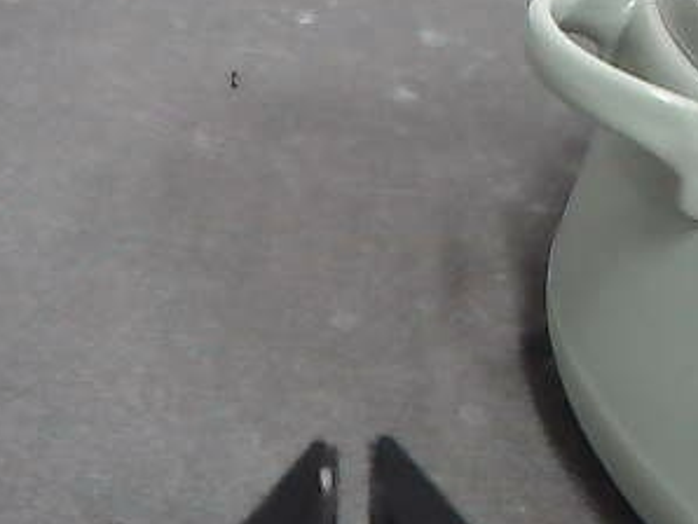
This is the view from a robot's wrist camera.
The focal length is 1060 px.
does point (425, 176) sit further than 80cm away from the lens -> nope
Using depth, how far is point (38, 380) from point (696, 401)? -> They're about 17.3cm apart.
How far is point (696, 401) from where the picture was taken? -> The depth is 23.9cm.
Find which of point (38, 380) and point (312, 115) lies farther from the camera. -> Point (312, 115) is the more distant one.
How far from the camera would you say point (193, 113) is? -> The camera is 43.6cm from point (193, 113).
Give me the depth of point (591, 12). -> Depth: 26.7cm.
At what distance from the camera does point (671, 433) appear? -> The depth is 24.8cm.
